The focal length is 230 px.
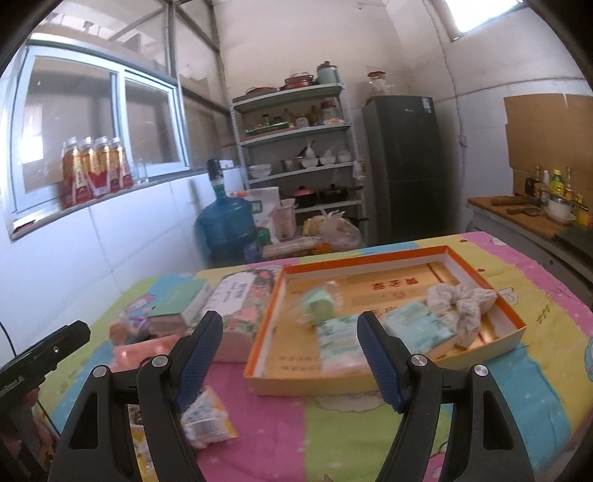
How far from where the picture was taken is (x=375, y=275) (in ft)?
1.173

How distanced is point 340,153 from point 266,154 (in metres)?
0.722

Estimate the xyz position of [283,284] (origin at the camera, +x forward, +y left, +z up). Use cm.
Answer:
(37.0, 1.3, -4.9)

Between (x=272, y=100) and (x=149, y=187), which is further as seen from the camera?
(x=272, y=100)

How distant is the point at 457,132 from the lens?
1.352 metres

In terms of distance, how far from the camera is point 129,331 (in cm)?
28.2

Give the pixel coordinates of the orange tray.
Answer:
(514,319)

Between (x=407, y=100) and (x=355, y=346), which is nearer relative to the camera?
(x=355, y=346)

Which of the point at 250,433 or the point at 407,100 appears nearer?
the point at 250,433

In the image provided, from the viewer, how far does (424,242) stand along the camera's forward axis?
1.471 ft

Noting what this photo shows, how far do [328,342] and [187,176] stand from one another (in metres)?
1.040

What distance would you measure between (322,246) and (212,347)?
0.963 m

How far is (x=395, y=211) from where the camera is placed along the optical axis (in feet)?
5.720

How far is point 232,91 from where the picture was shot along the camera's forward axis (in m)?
1.880

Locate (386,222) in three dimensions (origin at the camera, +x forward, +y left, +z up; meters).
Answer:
(1.901, -0.839, 0.279)

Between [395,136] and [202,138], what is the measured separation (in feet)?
4.901

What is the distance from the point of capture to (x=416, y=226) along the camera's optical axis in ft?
5.816

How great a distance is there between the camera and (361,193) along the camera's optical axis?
6.147 feet
